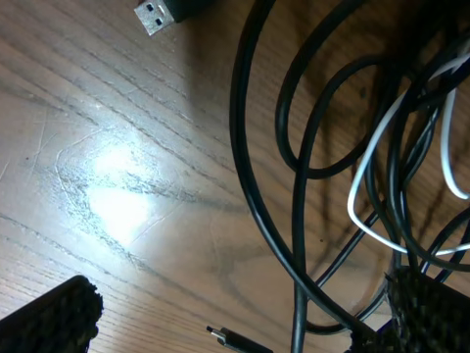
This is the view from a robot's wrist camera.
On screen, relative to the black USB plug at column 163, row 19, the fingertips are lower.
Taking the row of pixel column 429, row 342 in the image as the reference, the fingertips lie above it.
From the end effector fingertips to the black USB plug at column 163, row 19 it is 11.2 centimetres.
